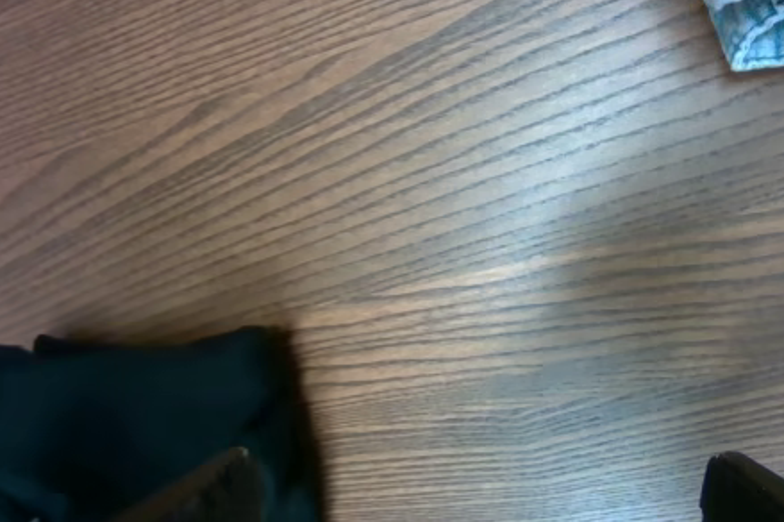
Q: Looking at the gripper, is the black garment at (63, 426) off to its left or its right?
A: From what I can see, left.
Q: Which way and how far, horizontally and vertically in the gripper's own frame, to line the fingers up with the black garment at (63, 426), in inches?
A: Move the gripper 9 in to the left and 6 in down.
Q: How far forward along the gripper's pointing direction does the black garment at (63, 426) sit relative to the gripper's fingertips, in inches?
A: 7 in more.
